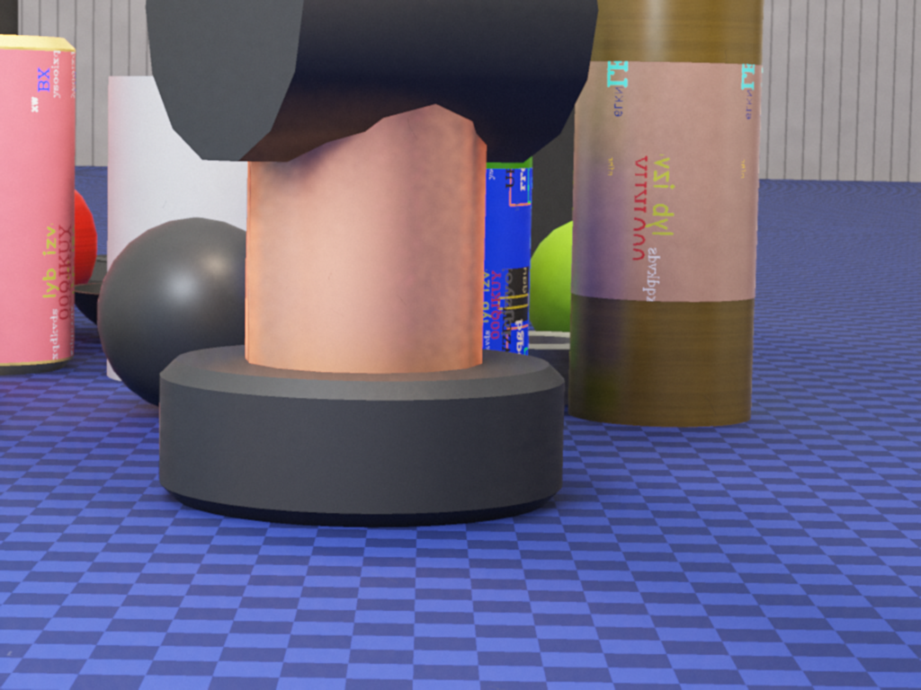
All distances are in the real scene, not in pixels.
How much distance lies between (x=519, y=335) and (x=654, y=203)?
0.197 feet

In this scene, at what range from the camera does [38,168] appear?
88.4cm

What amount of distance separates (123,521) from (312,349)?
2.44 inches

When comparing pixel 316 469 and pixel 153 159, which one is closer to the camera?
pixel 316 469

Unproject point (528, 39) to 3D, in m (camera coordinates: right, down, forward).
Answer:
(0.017, -0.075, 0.601)

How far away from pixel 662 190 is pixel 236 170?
16.5 centimetres

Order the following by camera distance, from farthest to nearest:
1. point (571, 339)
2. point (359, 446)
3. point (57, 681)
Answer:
point (571, 339) > point (359, 446) > point (57, 681)

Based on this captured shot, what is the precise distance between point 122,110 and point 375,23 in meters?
0.309

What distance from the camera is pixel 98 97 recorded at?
3686mm

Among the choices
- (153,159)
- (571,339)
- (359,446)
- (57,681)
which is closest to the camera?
(57,681)

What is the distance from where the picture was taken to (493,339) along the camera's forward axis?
0.753 m

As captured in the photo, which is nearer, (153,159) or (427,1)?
(427,1)

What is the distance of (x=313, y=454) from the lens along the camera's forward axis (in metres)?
0.579

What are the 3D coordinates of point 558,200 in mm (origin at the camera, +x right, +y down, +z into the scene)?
(51, -75, 1283)

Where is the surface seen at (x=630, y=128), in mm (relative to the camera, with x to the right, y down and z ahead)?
(54, -68, 773)

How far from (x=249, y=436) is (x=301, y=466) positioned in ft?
0.050

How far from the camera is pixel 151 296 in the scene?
757mm

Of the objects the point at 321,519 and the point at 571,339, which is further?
the point at 571,339

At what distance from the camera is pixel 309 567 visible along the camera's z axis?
0.532m

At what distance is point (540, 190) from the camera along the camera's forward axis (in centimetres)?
129.3

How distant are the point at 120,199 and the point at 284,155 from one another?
11.34 inches

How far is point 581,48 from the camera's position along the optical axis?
611 mm

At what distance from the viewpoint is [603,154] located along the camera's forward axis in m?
0.780
